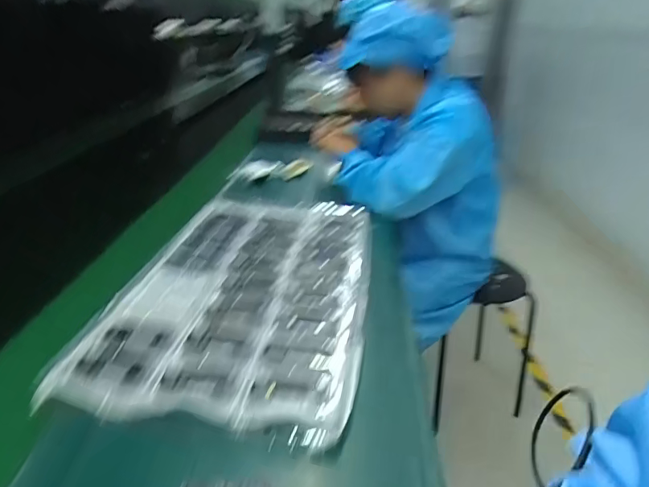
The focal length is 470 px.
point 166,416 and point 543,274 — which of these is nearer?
point 166,416

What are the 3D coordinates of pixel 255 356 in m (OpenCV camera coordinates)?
(-0.074, 0.121, 0.504)

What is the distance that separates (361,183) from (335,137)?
21.3 cm

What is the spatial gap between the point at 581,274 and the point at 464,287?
0.903 metres

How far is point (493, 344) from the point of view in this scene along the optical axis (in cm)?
184.6

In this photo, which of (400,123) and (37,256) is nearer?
(400,123)

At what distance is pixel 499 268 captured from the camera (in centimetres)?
131.3

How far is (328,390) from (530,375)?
1.276m

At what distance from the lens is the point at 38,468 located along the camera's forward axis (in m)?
0.388

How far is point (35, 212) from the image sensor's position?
215.6cm

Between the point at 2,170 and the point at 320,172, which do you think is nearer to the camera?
the point at 320,172

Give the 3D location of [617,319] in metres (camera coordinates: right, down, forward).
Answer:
(1.105, 0.288, 1.743)

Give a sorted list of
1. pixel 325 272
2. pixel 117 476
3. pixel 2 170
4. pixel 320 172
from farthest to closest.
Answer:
pixel 2 170 → pixel 320 172 → pixel 325 272 → pixel 117 476

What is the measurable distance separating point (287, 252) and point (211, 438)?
353 millimetres

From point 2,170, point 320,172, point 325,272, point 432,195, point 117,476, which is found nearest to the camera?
point 117,476

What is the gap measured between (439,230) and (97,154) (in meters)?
1.644

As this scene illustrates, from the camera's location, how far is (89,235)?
2.261 metres

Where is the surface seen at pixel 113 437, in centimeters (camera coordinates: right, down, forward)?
(-18.7, 17.2, 41.6)

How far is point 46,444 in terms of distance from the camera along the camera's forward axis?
1.309 ft

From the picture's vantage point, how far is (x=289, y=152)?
54.96 inches

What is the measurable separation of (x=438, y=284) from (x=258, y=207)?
1.617ft

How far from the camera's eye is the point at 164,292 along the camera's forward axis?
2.006 ft

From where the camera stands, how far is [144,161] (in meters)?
2.094
